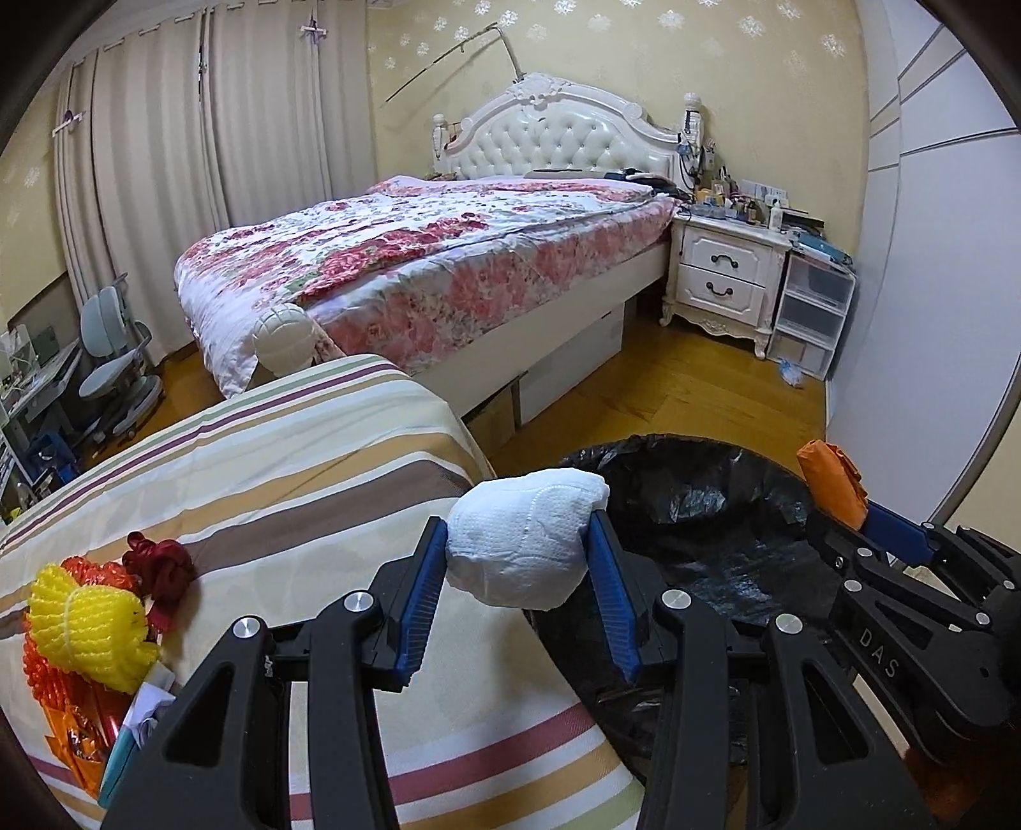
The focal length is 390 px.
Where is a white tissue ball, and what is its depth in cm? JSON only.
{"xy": [527, 543], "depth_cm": 10.9}
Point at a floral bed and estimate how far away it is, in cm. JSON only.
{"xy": [447, 249], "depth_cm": 69.9}
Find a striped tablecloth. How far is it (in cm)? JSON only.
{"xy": [307, 460], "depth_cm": 22.5}
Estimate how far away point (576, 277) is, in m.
1.03
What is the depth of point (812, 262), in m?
1.15
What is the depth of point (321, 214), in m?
1.65
